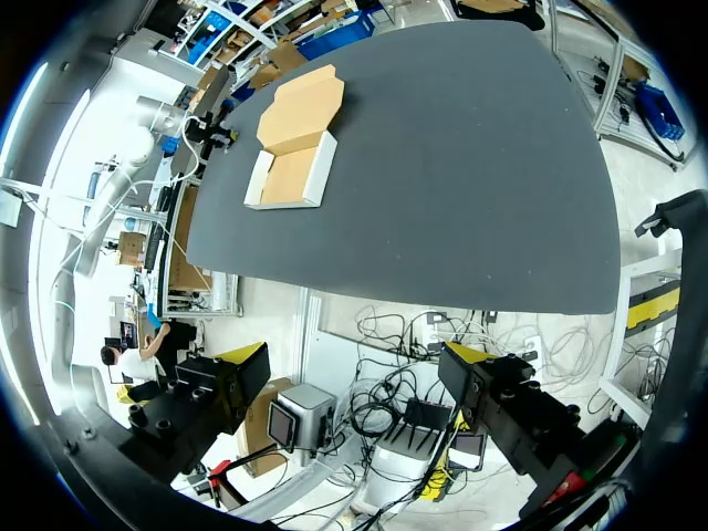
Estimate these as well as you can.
(1) How far does the spot at x=225, y=92 lie from the point of view of this shot, in mm? Digits only.
Solution: 1653
(2) From where this photo was taken, how far away is the spot at x=168, y=215, in mm? Digits only.
Solution: 1112
(3) Need the farther of the spot at x=393, y=167 and the spot at x=368, y=320 from the camera.
Solution: spot at x=368, y=320
